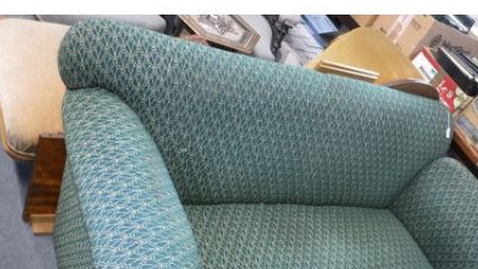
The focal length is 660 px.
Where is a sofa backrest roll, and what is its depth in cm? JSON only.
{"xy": [259, 119], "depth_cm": 232.4}
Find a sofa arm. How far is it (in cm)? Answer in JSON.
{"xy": [125, 225], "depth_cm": 178.6}
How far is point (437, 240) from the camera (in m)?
2.733
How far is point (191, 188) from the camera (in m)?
2.340
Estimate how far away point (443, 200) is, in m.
2.729
